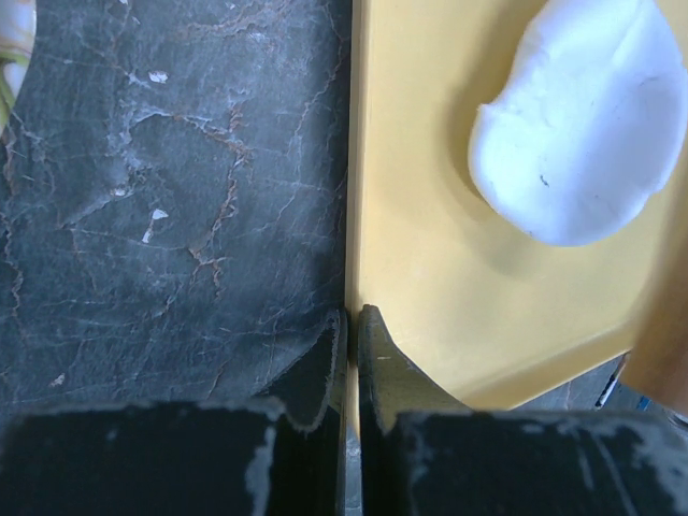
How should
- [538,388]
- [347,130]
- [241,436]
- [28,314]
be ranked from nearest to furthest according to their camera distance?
[241,436] → [28,314] → [347,130] → [538,388]

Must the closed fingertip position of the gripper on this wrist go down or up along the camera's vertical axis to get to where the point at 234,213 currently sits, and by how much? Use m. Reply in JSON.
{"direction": "up", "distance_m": 0.031}

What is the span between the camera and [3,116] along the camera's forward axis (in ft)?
0.26

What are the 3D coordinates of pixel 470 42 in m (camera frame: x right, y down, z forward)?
(0.039, -0.066, 0.140)

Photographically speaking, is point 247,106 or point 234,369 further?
point 234,369

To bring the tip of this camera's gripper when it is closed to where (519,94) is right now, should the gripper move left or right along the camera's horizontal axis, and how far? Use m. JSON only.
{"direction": "right", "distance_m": 0.051}

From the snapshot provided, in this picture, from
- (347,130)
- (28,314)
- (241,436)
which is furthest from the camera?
(347,130)

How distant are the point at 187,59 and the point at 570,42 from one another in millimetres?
111

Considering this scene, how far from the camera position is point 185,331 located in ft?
0.42

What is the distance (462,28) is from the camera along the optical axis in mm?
137

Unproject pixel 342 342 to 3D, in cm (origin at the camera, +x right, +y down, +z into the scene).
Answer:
(0.0, 2.1, 11.4)

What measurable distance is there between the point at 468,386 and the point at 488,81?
12.5cm

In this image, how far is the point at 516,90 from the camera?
0.458 feet

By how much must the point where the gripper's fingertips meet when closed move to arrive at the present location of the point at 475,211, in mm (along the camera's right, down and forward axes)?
(44, -36, 16)

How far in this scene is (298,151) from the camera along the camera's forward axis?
0.13m

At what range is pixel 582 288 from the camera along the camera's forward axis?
0.22 meters

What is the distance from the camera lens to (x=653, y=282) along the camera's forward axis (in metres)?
0.26

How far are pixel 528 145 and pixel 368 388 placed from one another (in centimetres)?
10.5

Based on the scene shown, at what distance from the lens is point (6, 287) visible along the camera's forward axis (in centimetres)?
10.2

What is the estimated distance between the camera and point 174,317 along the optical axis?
0.12 m

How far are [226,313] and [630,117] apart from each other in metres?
0.15

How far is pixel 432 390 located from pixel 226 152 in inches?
2.98

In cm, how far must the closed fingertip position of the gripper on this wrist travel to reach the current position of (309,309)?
1.4

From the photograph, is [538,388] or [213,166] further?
[538,388]

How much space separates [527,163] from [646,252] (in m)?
0.14

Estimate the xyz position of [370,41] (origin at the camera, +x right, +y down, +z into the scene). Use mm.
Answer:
(7, -58, 123)

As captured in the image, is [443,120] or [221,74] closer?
[221,74]
